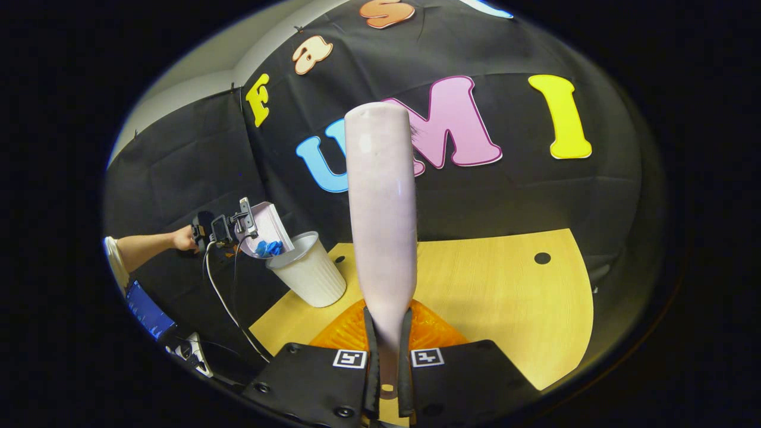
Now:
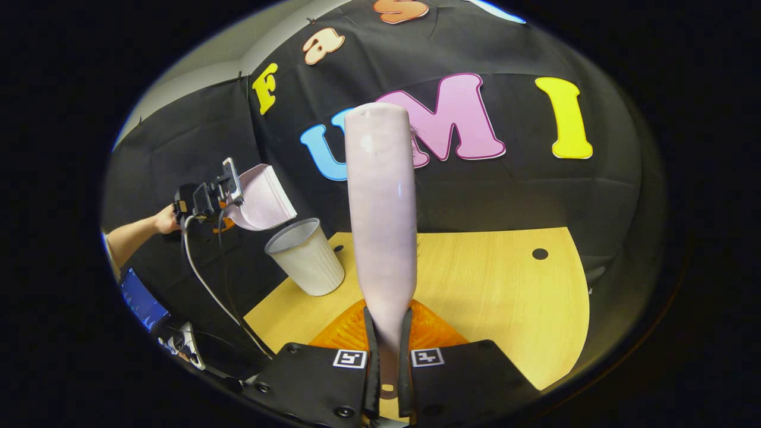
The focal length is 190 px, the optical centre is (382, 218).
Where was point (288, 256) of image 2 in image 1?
[289, 270]
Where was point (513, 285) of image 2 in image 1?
[515, 291]
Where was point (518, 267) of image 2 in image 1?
[520, 271]
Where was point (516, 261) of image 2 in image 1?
[519, 266]
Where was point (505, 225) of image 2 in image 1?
[506, 230]
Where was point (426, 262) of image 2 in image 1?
[428, 268]
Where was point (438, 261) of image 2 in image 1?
[440, 268]
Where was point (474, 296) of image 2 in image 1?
[475, 305]
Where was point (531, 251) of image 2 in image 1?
[533, 255]
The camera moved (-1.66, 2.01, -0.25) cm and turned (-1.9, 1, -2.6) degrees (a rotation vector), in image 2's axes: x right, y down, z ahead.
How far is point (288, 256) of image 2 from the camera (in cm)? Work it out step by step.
Same point in image 1: (289, 270)
Lens distortion: too large to triangulate
Estimated depth ≈ 48.6 cm
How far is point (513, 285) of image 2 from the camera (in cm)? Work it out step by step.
Same point in image 1: (515, 291)
Lens distortion: too large to triangulate
Estimated depth ≈ 38.1 cm
